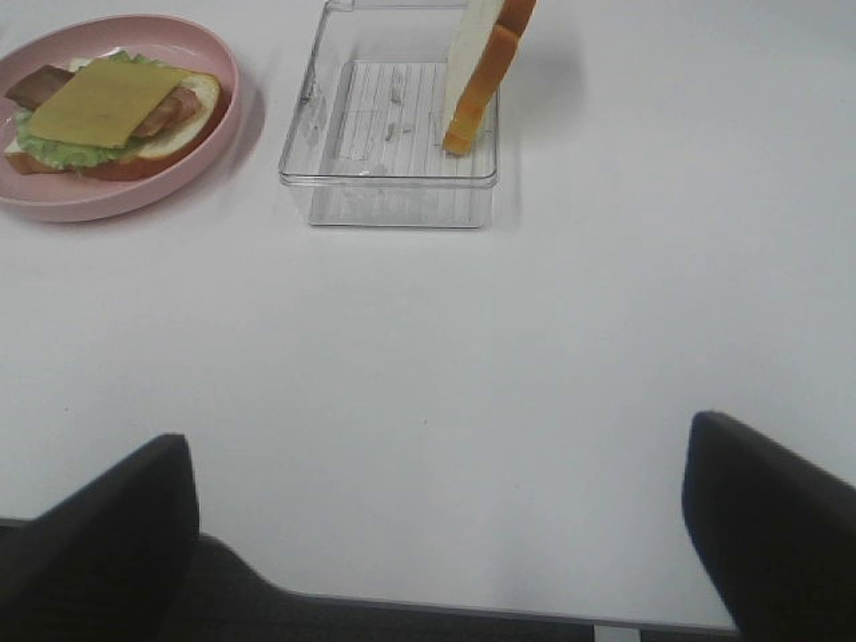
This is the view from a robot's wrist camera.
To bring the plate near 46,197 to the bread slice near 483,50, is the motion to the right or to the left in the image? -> right
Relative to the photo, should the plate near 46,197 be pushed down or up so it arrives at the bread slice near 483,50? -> up
